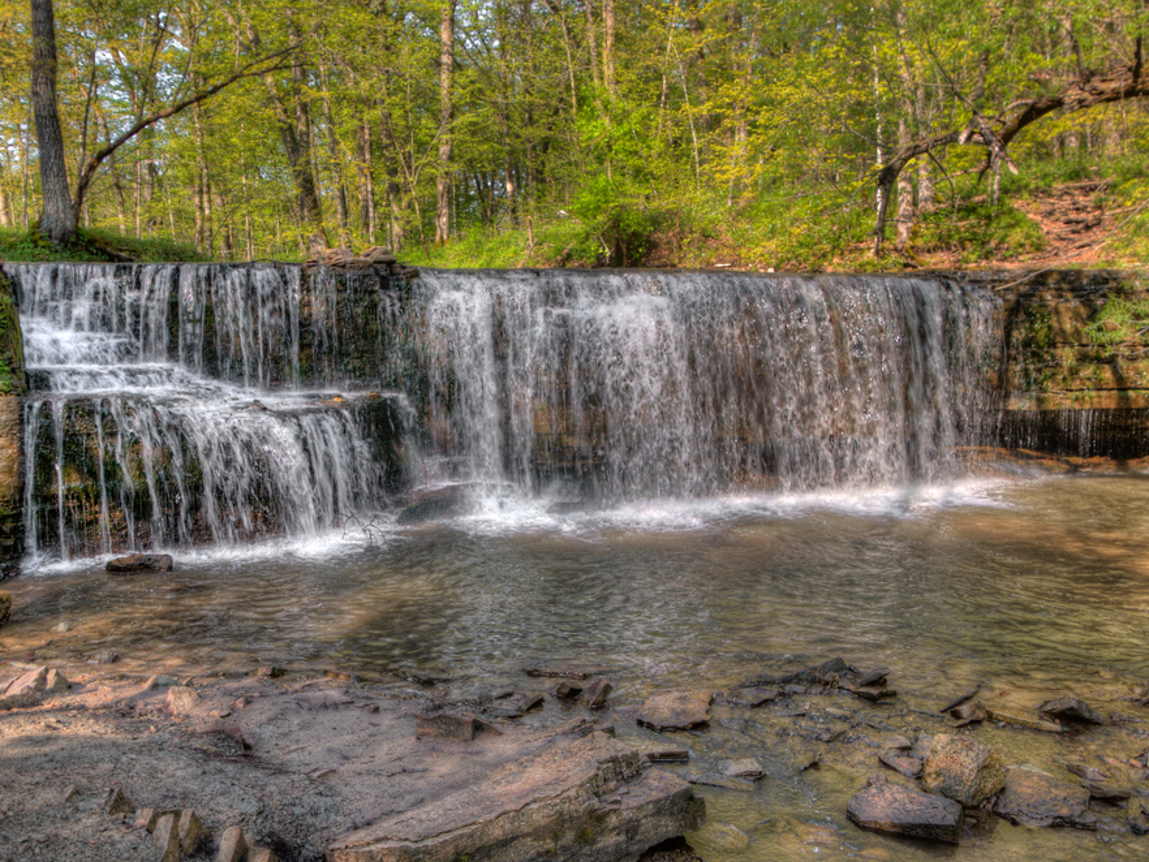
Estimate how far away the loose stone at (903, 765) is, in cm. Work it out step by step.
Opposite edges: (879, 755), (922, 772)
Actual span ~ 21.2 cm
Span in the image = sqrt((922 - 879)**2 + (772 - 755)**2) = 46 px
Focal length ~ 720 px
Depth = focal length * actual span / span in the image = 720 * 21.2 / 46 = 331.8 cm
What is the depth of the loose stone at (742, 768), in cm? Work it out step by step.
Opposite edges: (719, 769), (763, 769)
Actual span ~ 20.5 cm
Span in the image = 763 - 719 = 44 px
Depth = focal length * actual span / span in the image = 720 * 20.5 / 44 = 335.5 cm
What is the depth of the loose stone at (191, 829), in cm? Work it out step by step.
Opposite edges: (185, 809), (191, 854)
Actual span ~ 15.0 cm
Span in the image = sqrt((191 - 185)**2 + (854 - 809)**2) = 45 px
Depth = focal length * actual span / span in the image = 720 * 15.0 / 45 = 240.0 cm
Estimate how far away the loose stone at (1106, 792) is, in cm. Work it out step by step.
Opposite edges: (1082, 785), (1130, 796)
Actual span ~ 21.8 cm
Span in the image = sqrt((1130 - 1082)**2 + (796 - 785)**2) = 49 px
Depth = focal length * actual span / span in the image = 720 * 21.8 / 49 = 320.3 cm
